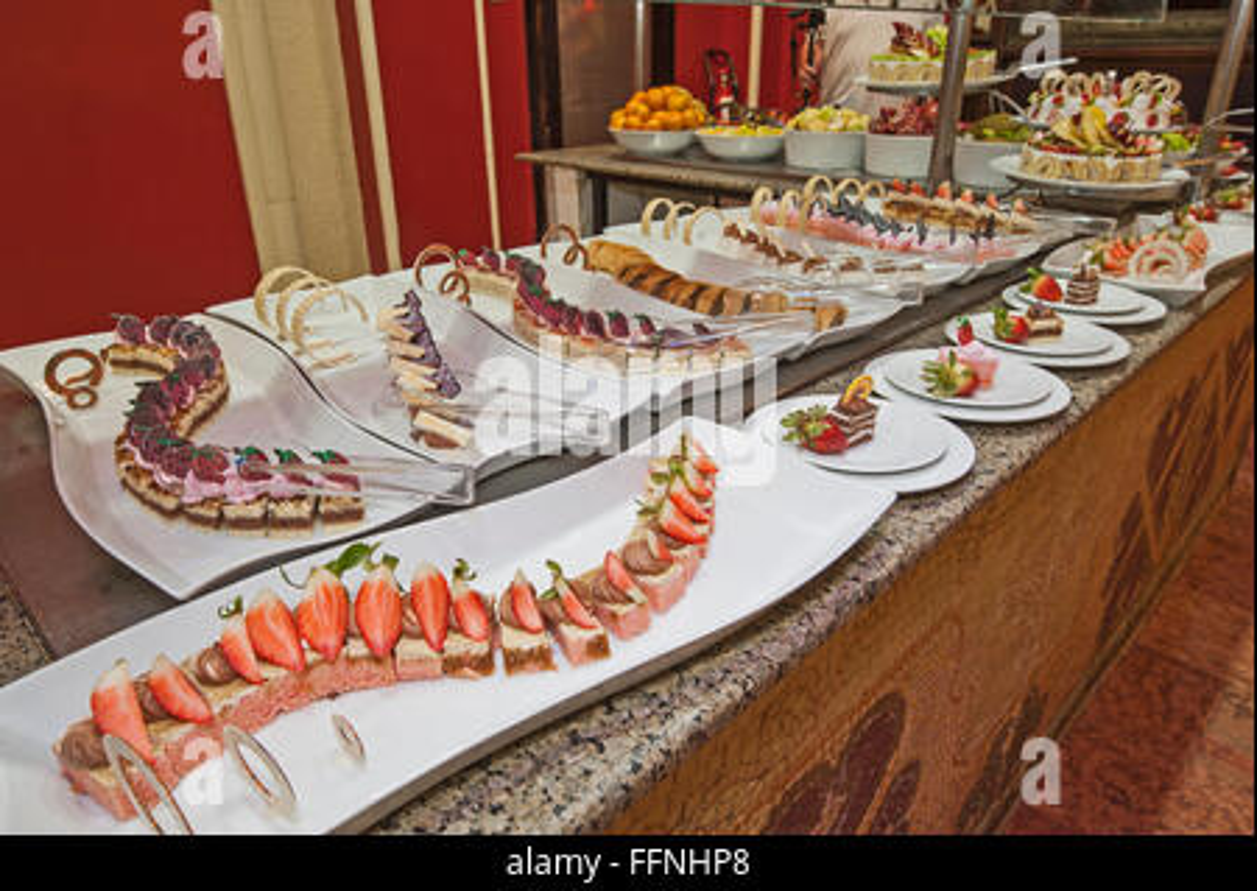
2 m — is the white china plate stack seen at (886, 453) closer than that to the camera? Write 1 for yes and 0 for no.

1

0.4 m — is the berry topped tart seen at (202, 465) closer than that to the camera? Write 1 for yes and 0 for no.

0

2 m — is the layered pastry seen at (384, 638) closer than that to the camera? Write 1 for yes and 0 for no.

1

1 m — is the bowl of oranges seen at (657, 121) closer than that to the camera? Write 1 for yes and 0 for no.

0

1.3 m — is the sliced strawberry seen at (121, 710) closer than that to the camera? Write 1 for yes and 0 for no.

1

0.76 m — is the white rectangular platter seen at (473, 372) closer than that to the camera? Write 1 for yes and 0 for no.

0

